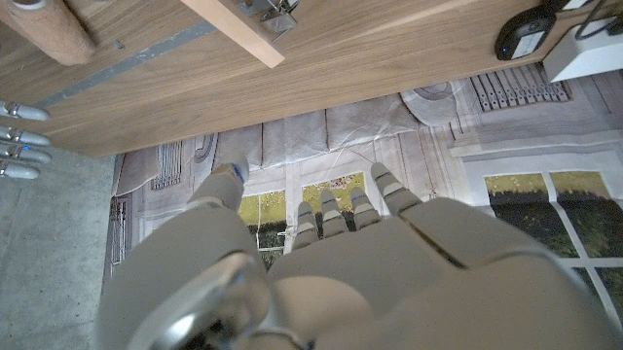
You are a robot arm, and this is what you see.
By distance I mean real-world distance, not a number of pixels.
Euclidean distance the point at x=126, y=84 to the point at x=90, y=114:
20.2 cm
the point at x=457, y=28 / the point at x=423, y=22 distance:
5.7 cm
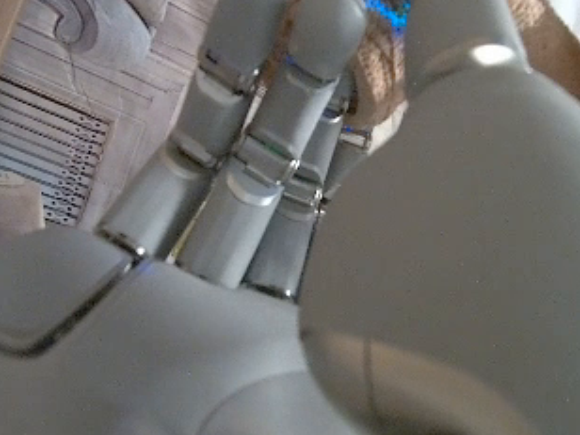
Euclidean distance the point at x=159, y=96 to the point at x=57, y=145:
13.3 cm
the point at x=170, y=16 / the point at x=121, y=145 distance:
15.9 cm
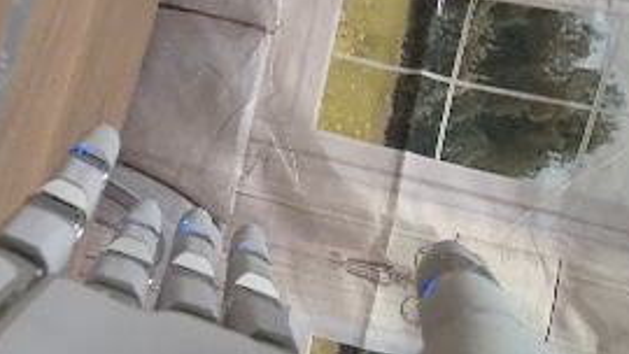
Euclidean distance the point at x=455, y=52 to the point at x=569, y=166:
15.0 cm
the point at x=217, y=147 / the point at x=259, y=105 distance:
5.9 cm
